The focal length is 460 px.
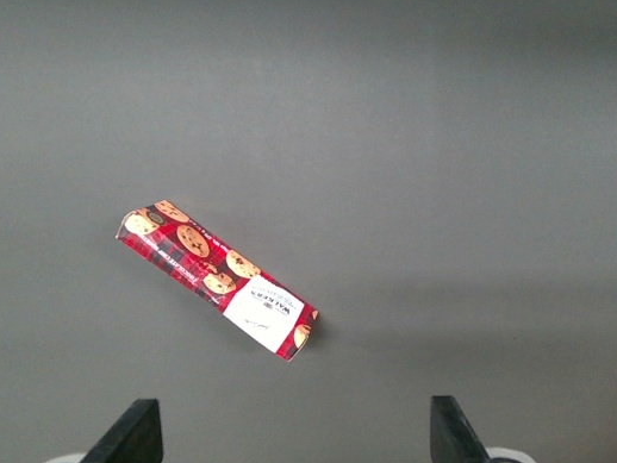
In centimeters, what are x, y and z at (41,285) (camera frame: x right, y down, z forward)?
(-32.4, 6.6, 56.8)

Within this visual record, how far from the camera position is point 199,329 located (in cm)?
57.0

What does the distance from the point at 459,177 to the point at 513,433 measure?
13.78 inches

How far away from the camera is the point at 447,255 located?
1.795 ft

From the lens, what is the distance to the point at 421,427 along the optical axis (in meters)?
0.608

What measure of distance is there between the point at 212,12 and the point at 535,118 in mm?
382

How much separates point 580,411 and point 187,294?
52.1 cm

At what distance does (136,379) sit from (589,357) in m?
0.570

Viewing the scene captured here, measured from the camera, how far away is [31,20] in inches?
20.95

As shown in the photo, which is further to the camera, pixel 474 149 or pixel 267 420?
pixel 267 420

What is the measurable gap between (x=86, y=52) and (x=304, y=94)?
249 millimetres

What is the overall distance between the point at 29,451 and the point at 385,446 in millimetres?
471

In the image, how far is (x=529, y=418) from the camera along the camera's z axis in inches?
22.61

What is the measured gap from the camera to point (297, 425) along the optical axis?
58.5cm

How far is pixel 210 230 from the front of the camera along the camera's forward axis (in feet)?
1.821

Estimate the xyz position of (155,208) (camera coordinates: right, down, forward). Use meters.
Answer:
(-0.168, -0.024, 0.518)

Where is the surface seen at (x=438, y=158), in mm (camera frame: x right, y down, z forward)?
(151, -84, 533)

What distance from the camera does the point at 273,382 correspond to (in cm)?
57.6

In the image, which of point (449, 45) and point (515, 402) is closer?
point (449, 45)

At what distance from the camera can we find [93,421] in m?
0.606
